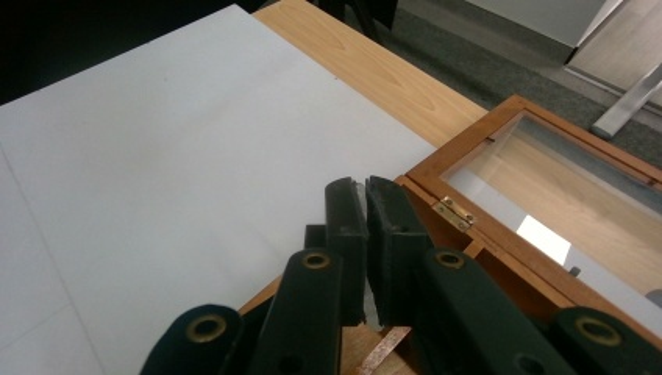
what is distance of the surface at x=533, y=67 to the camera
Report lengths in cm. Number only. 134.9
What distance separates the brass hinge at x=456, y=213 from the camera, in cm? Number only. 21.5
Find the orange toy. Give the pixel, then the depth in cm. Not in this picture
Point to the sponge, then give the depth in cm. Not visible
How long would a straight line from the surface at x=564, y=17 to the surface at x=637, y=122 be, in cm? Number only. 49.4
